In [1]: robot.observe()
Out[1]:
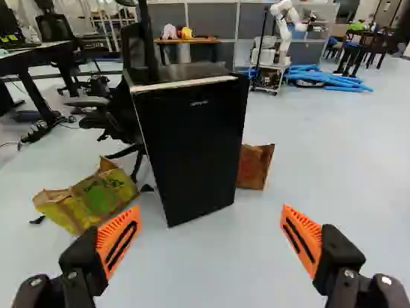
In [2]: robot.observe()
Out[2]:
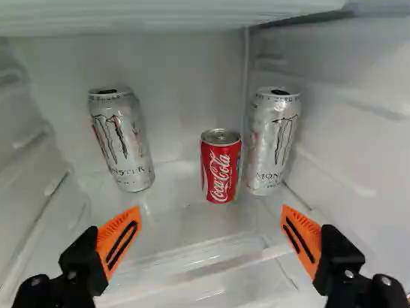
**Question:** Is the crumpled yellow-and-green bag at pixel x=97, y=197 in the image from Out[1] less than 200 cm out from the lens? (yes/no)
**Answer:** Yes.

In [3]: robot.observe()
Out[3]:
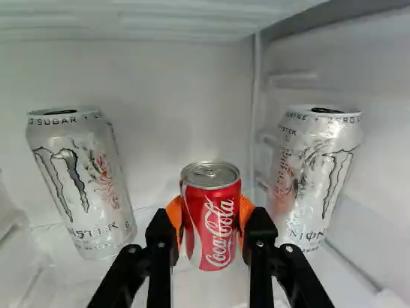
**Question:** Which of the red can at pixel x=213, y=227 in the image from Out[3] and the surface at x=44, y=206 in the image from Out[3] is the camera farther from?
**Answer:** the surface at x=44, y=206 in the image from Out[3]

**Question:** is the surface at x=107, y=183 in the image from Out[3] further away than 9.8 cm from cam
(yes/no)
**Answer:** Yes.

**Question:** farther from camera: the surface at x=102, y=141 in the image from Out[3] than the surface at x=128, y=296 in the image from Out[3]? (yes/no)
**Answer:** Yes.

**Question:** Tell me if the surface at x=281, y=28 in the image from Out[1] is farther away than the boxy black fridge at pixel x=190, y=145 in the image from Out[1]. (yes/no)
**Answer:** Yes.

